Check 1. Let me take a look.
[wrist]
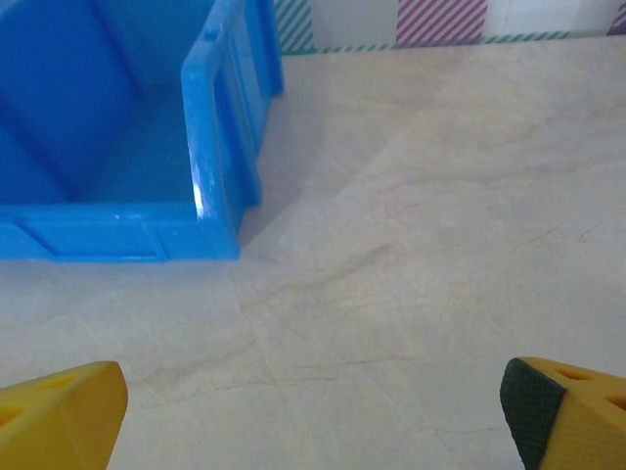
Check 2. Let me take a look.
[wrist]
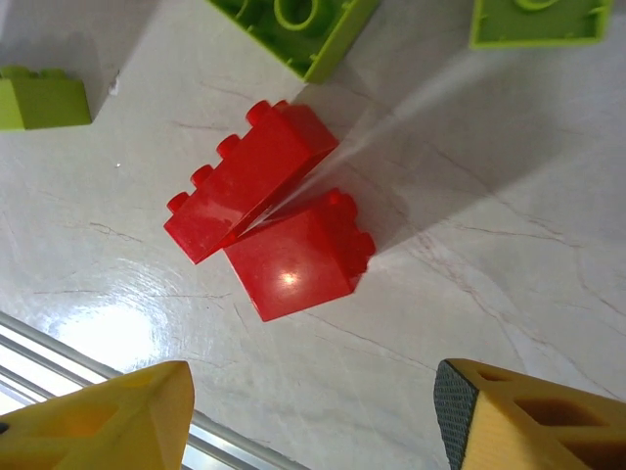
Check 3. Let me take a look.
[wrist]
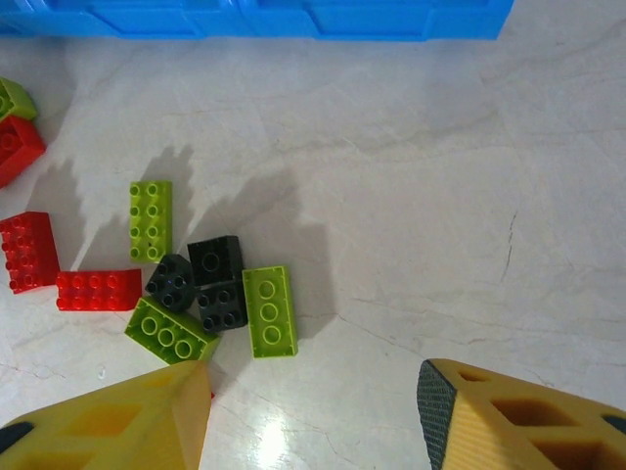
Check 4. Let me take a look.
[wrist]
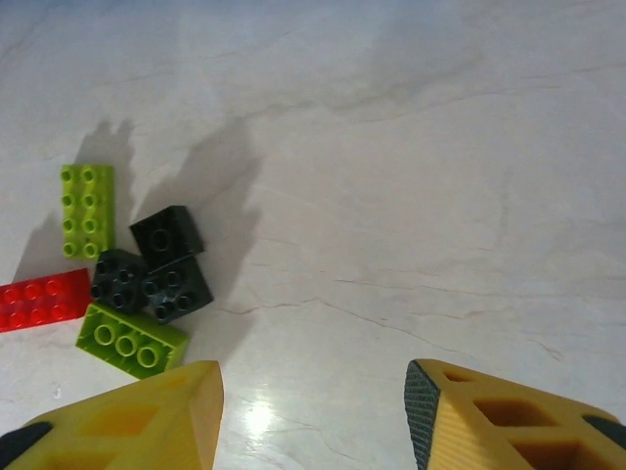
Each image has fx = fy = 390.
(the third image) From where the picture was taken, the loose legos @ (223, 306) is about 0.27 m away.
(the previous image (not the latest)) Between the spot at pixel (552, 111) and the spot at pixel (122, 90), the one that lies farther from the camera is the spot at pixel (122, 90).
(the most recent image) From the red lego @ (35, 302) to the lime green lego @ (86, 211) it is 0.07 m.
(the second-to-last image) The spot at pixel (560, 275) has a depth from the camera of 0.24 m.
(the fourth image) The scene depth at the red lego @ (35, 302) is 0.25 m.
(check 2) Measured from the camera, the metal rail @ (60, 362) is 0.25 m away.
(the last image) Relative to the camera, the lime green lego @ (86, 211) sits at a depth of 0.25 m.
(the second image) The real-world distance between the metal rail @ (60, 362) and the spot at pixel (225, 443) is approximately 0.12 m.
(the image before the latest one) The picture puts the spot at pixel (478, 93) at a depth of 0.25 m.
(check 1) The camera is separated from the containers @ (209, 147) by 0.17 m.
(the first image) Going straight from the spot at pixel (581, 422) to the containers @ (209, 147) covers 0.16 m.
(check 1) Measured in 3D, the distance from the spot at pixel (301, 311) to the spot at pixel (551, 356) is 0.12 m.
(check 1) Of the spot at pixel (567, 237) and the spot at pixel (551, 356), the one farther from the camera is the spot at pixel (567, 237).
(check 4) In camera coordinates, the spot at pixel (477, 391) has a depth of 0.07 m.
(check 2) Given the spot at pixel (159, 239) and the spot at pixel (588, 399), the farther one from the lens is the spot at pixel (159, 239).
